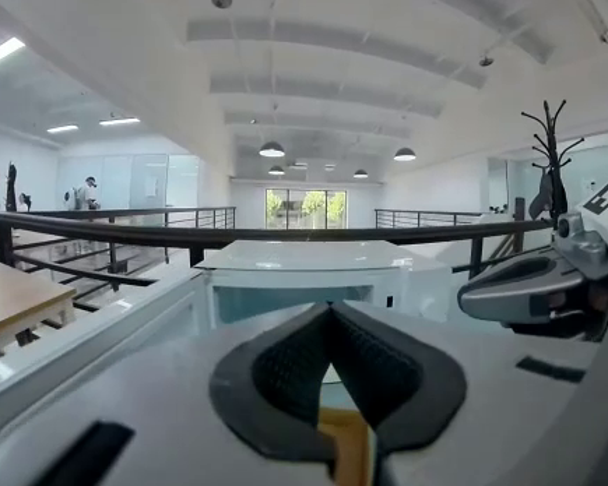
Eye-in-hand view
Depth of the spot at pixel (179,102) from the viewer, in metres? 2.766
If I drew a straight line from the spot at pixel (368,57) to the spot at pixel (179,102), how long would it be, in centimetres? 332.2
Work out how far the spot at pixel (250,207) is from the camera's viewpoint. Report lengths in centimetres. 576.8
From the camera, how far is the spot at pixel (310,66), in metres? 2.968
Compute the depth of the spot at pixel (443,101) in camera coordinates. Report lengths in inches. 138.2
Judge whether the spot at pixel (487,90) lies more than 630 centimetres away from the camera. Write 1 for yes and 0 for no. 0
